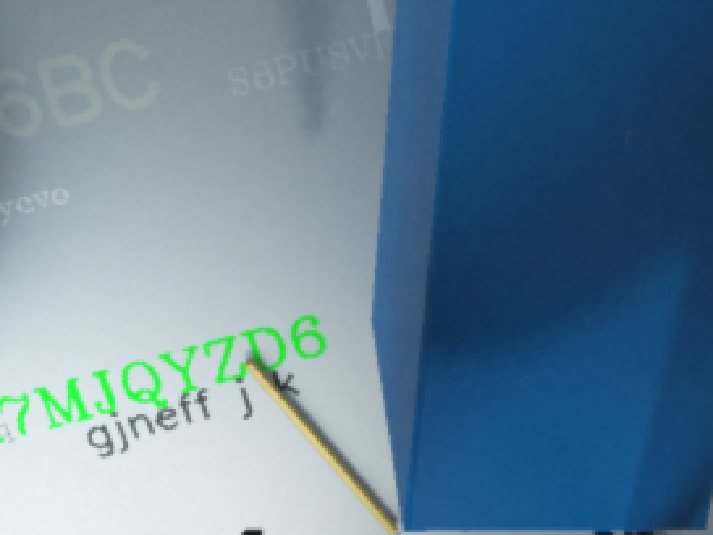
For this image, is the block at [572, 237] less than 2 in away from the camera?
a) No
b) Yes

a) No

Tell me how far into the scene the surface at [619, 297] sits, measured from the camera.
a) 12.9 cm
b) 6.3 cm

a) 12.9 cm

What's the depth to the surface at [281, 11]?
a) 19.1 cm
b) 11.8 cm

a) 19.1 cm

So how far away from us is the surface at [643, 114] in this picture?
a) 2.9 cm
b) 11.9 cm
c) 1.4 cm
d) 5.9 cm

b) 11.9 cm

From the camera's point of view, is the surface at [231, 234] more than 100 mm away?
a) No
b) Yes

b) Yes

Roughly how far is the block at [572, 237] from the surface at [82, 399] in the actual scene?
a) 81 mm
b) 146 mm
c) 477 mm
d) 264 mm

b) 146 mm

